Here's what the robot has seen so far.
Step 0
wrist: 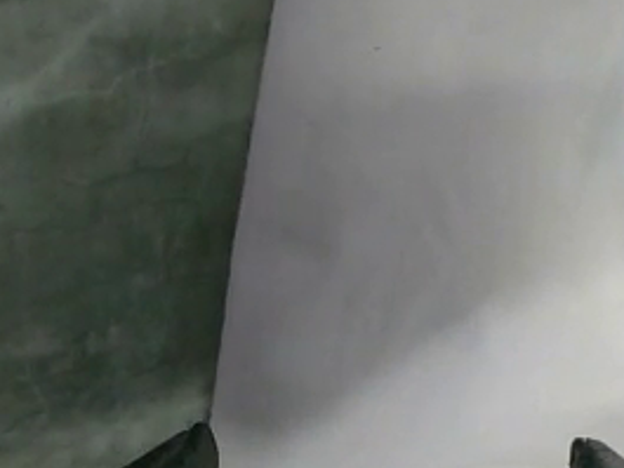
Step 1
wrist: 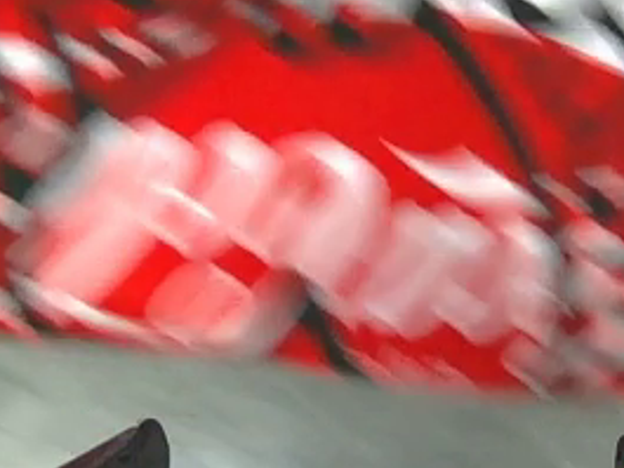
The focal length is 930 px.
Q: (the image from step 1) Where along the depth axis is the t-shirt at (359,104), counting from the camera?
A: 294 millimetres
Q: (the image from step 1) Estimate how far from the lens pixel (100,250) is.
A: 293 millimetres
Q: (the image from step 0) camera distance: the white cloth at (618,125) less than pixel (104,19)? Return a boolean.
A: False
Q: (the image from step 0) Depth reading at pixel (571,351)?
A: 201 millimetres
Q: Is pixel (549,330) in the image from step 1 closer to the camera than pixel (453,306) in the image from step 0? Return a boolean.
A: False
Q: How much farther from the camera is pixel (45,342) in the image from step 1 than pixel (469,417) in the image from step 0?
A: 141 millimetres
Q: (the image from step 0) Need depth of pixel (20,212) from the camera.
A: 143 millimetres
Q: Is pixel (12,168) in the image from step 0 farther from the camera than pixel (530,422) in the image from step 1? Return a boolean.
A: False
